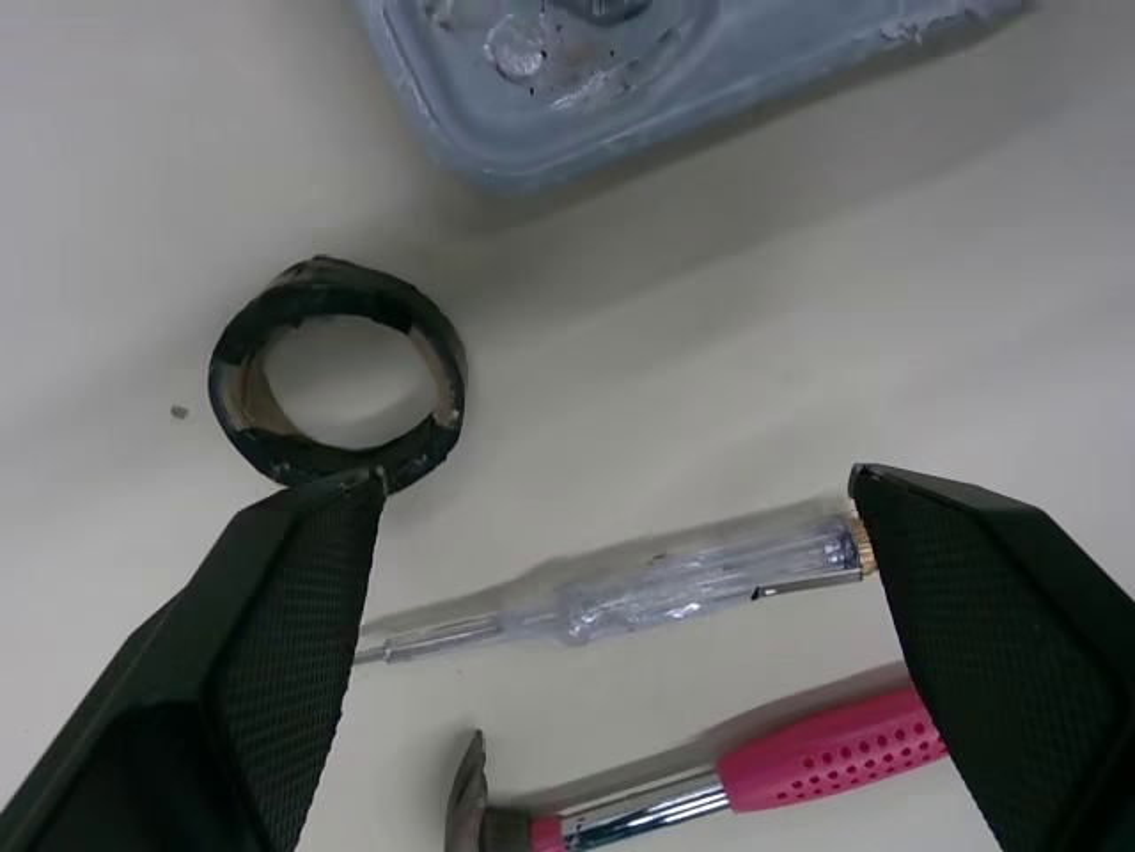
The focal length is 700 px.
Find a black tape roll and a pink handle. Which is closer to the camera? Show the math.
Black tape roll: at (321, 284), depth ≈ 11.6 cm
Pink handle: at (861, 744), depth ≈ 18.3 cm
Comparison: 11.6 < 18.3
Closer: black tape roll
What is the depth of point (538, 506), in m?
0.16
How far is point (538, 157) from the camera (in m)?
0.11
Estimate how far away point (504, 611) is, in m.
0.17
